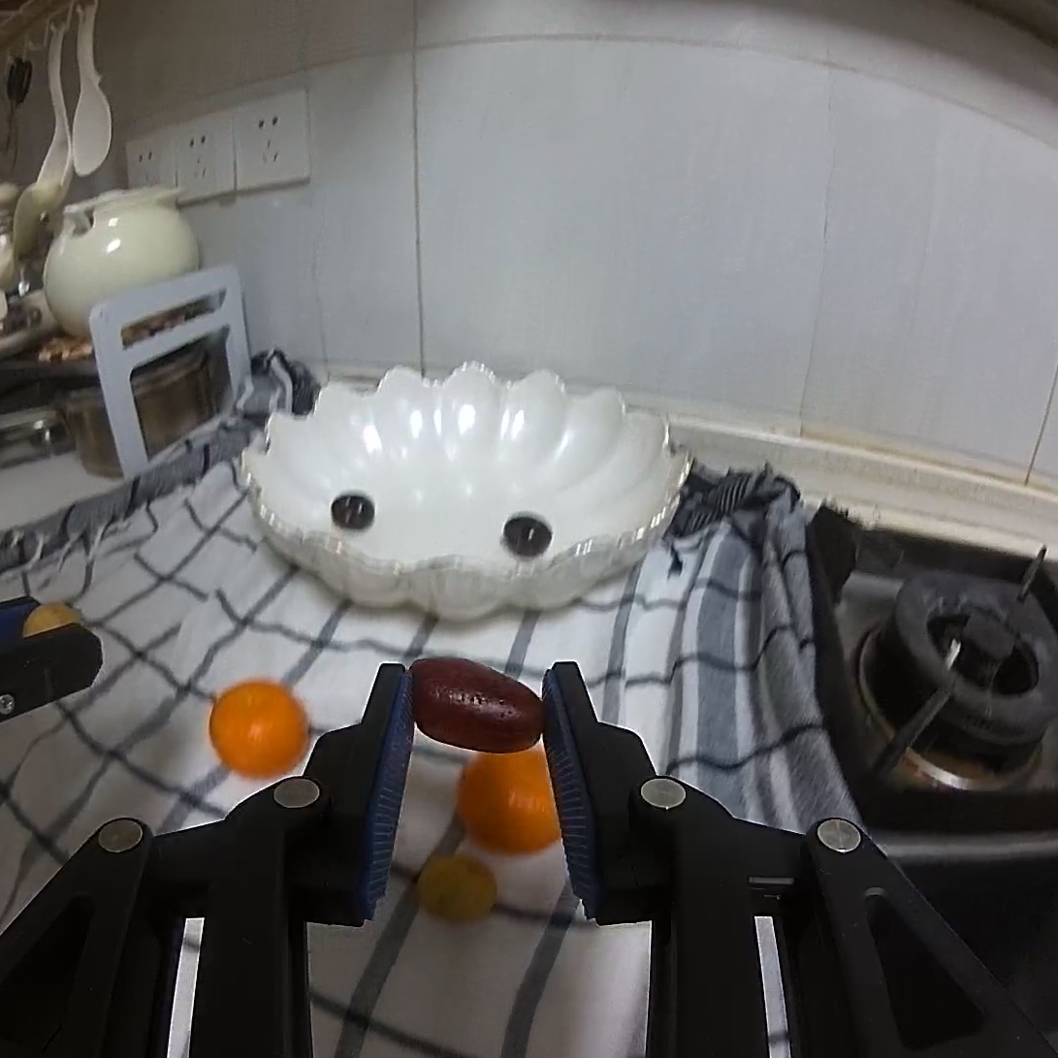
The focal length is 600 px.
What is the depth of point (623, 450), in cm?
42.9
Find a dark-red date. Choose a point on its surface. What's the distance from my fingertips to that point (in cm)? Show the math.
Where the fingertips would meet: at (482, 682), depth: about 12.9 cm
Dark-red date: at (476, 706), depth: about 11.8 cm
Ahead = object depth - fingertip depth = 11.8 - 12.9 = -1.1 cm
Right of the fingertips: about -0.1 cm
Down from the fingertips: about 0.2 cm
Distance = sqrt(ahead^2 + right^2 + down^2) = sqrt((-1.1)^2 + (-0.1)^2 + 0.2^2) = 1.1 cm
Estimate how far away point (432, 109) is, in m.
0.412
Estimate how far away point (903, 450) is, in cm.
42.4
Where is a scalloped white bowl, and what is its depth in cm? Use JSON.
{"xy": [565, 443], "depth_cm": 46.7}
